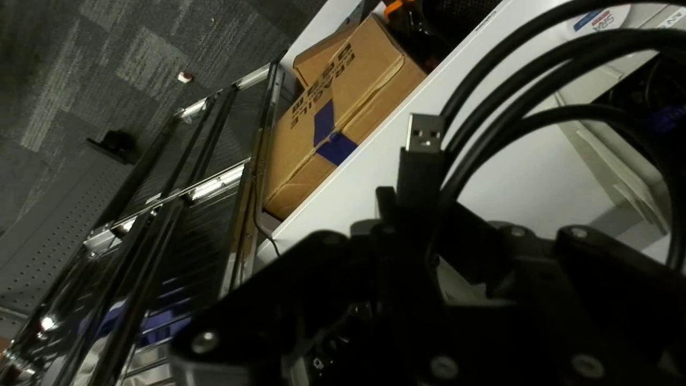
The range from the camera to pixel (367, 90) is 22 inches.
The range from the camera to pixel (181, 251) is 24 inches.
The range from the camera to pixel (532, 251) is 5 inches.
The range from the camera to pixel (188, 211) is 29 inches.
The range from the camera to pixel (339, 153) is 23 inches.
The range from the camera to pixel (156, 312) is 21 inches.
